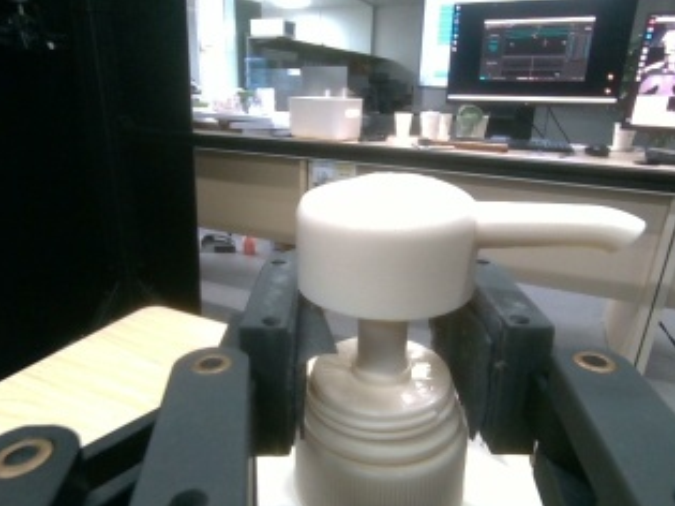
Query: How far is the surface at [170, 352] from where the picture was taken? [meters] No need to be exact.
Result: It's roughly 0.6 m from the lens.
Query: When you look at this photo, can you tell me which of the two, the surface at [328, 65] or the surface at [631, 172], is positioned farther away from the camera that took it?
Result: I'd go with the surface at [328, 65].
Query: What's the camera's distance to the surface at [238, 185]? [meters] No need to be exact.
Result: It's 1.9 m away.
Query: Depth comparison between the surface at [241, 181] and the surface at [54, 367]: which is farther?
Result: The surface at [241, 181] lies farther out.
Query: If you stretched a string from the surface at [241, 181] straight to the surface at [54, 367], how long would it be? [meters] No need to be exact.
Result: It comes to 1.4 m.
Query: What is the Euclidean distance between the surface at [328, 65] and the surface at [170, 352]? [meters] No need to be exact.
Result: ~4.8 m
Query: Guess how far the surface at [69, 324] is from the lens. [meters] No need to be exact.
Result: 1.5 m or so.
